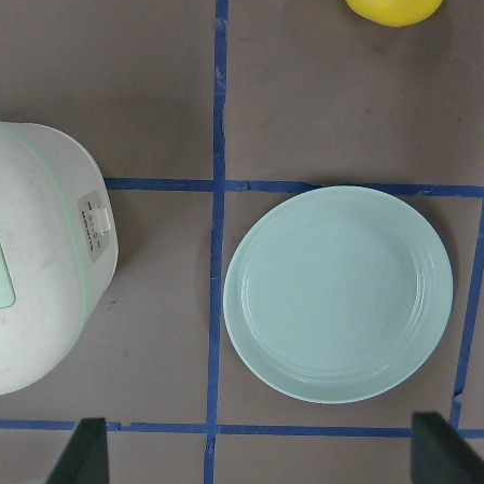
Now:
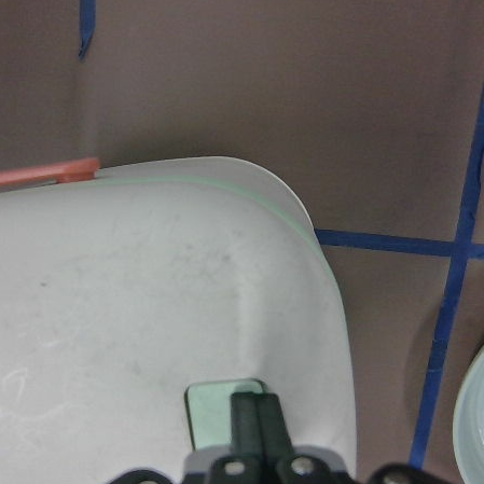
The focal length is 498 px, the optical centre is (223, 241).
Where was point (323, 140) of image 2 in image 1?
[110, 111]
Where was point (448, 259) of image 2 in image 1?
[211, 193]
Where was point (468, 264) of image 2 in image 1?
[225, 195]
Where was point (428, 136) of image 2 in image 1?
[183, 104]
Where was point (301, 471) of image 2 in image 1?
on the gripper
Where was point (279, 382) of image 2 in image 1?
[2, 225]
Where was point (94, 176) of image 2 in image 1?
out of view
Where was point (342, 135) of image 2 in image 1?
[122, 106]
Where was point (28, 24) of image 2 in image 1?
out of view
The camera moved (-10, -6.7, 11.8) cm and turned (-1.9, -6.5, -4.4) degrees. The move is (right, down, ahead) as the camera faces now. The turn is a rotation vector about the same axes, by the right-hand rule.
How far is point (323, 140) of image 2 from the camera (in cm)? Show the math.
Match in image 1: (110, 111)
Lens distortion: small
Corrected for the turn = (110, 111) rotated by (1.9, 6.5, 4.4) degrees = (178, 90)
Disparity in x = 178 − 323 = -145 px
Pixels from centre = 178 − 223 = -45 px
Depth = (focal length × move right − pixels from centre × move ahead) / disparity = (498 × (-10) − (-45) × 11.8) / (-145) = (-4980 − (-531)) / (-145) = -4449 / (-145) = 30.7 cm
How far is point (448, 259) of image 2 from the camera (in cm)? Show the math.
Match in image 1: (211, 193)
Lens distortion: small
Corrected for the turn = (211, 193) rotated by (1.9, 6.5, 4.4) degrees = (272, 177)
Disparity in x = 272 − 448 = -176 px
Pixels from centre = 272 − 223 = 49 px
Depth = (focal length × move right − pixels from centre × move ahead) / disparity = (498 × (-10) − 49 × 11.8) / (-176) = (-4980 − 578.2) / (-176) = -5558.2 / (-176) = 31.6 cm
